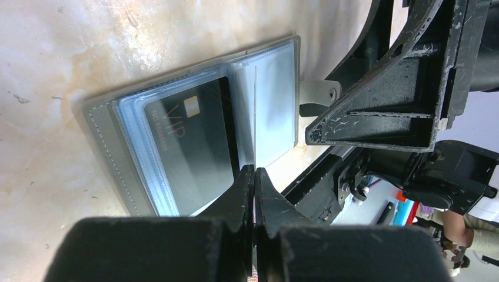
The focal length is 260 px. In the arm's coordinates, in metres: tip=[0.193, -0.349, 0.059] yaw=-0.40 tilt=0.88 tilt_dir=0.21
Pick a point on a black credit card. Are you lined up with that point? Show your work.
Black credit card: at (189, 117)
Going straight down, the gripper lands at: (208, 150)
Offset right in the image ~ -0.013 m
Offset up in the image ~ 0.027 m
Image right, in the arm's axes = (cos(yaw), sin(yaw)) = (cos(-0.40), sin(-0.40)) = (0.921, -0.389)
Image up, in the arm's axes = (-sin(yaw), cos(yaw)) = (0.389, 0.921)
Move = offset right * image right + offset up * image up = -0.013 * (0.921, -0.389) + 0.027 * (0.389, 0.921) = (-0.001, 0.030) m
New position = tip + move = (0.193, -0.349) + (-0.001, 0.030) = (0.192, -0.319) m
Length of the move = sqrt((-0.001)**2 + 0.030**2) = 0.030 m
Lined up (within 0.02 m)? 0.030 >= 0.02, so no
